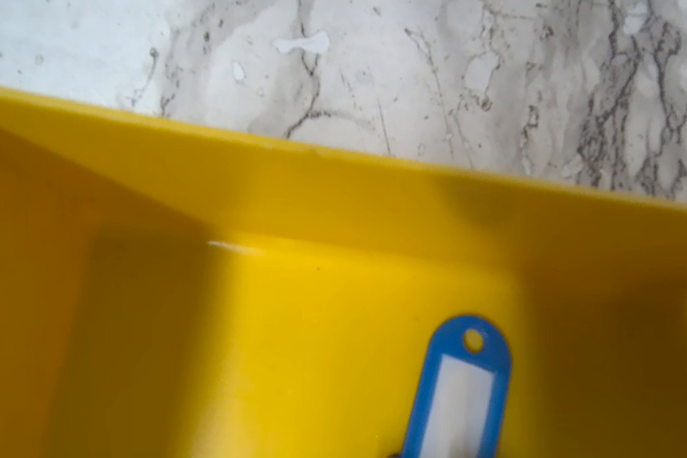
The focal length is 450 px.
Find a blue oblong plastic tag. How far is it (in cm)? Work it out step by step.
Position in the image: (460, 399)
Edge pixels: (410, 416), (499, 434)
Size in pixels = sqrt((499 - 410)**2 + (434 - 416)**2) = 91 px
Physical size ~ 2.2 cm
Depth = focal length * physical size / size in pixels = 450 * 2.2 / 91 = 10.9 cm
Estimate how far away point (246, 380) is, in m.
0.110
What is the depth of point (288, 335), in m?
0.113
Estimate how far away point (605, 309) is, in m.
0.123
